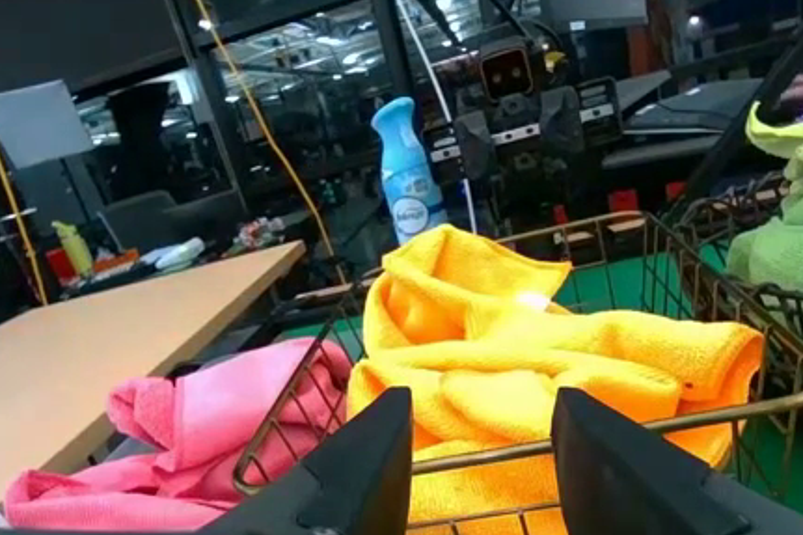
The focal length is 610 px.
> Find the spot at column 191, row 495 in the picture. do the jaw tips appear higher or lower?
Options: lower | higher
higher
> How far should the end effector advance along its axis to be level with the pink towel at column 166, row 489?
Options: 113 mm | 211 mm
211 mm
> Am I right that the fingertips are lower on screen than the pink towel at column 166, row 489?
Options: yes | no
no
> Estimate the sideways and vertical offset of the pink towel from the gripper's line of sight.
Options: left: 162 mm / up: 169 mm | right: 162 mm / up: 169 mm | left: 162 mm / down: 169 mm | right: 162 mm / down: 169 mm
left: 162 mm / down: 169 mm
